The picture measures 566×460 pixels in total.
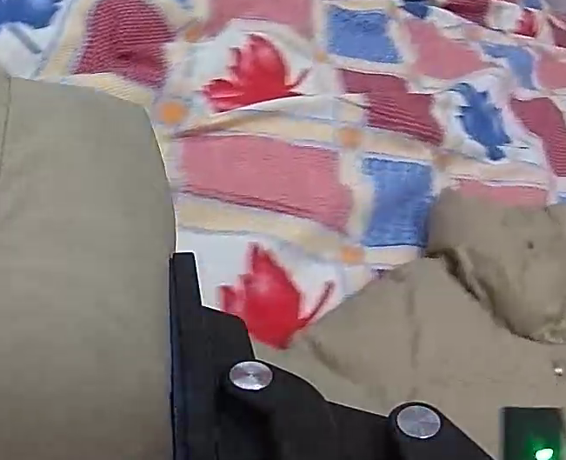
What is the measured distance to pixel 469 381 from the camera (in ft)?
1.227

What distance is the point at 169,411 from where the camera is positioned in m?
0.077

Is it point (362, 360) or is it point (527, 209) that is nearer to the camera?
point (362, 360)

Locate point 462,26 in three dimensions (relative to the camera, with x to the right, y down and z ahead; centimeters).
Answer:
(29.2, -29.6, 76.3)

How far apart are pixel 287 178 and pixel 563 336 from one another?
29.4 cm

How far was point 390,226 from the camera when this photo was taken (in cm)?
48.7

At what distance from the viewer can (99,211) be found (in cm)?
9.6

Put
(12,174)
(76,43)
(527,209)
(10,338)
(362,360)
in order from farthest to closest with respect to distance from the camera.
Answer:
(527,209), (76,43), (362,360), (12,174), (10,338)

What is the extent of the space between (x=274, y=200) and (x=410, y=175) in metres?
0.166

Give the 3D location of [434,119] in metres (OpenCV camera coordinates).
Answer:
(0.163, -0.109, 0.549)

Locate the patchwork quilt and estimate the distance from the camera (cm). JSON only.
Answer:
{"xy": [325, 103], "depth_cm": 49.6}

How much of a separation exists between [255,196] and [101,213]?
0.322 metres

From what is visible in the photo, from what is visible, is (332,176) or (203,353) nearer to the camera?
(203,353)

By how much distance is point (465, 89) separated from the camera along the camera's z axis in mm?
616

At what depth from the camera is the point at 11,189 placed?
3.37 inches

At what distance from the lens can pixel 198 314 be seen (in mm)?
94

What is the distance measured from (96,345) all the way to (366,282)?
0.371 meters

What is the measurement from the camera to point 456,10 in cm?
82.1
